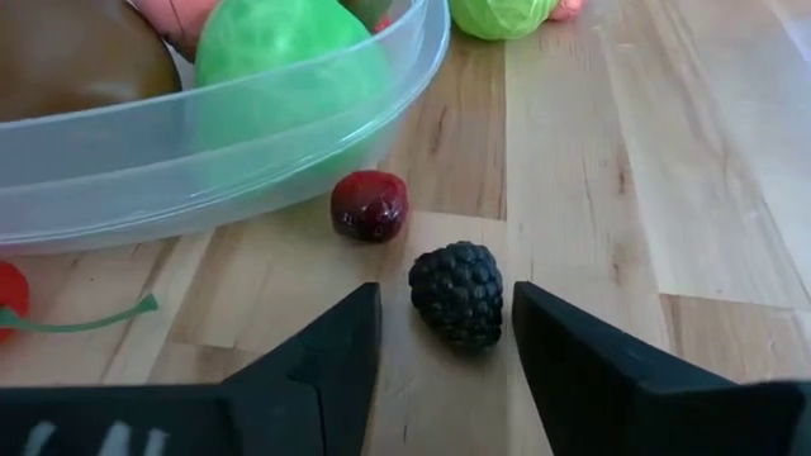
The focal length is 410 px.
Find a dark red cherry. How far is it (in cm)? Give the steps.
Location: (369, 207)
Edge pixels: (330, 206), (408, 206)
Size in the image = 408 - 330 = 78 px
Actual size ~ 2.2 cm
Depth = focal length * actual size / size in the image = 410 * 2.2 / 78 = 11.6 cm
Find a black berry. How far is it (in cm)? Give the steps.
Location: (458, 291)
Edge pixels: (455, 242), (455, 350)
Size in the image = 350 - 242 = 108 px
Actual size ~ 2.8 cm
Depth = focal length * actual size / size in the image = 410 * 2.8 / 108 = 10.6 cm
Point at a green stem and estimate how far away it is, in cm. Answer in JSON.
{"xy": [76, 327], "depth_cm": 10.4}
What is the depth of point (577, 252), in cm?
12.3
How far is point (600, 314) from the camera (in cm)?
11.3
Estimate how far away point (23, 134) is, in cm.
7.3
